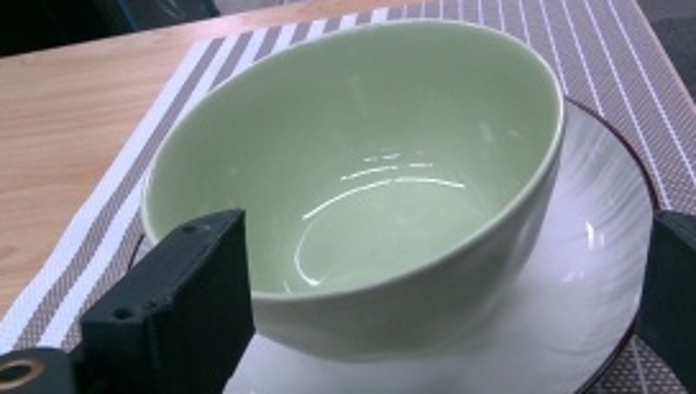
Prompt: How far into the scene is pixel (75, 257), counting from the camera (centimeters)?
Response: 27.6 cm

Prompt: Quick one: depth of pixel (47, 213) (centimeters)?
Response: 31.2 cm

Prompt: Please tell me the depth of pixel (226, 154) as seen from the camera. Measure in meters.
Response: 0.198 m

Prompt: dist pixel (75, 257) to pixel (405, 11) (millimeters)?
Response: 253 mm

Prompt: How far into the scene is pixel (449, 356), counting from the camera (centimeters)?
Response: 17.4 cm

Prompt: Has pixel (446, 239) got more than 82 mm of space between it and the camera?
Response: Yep

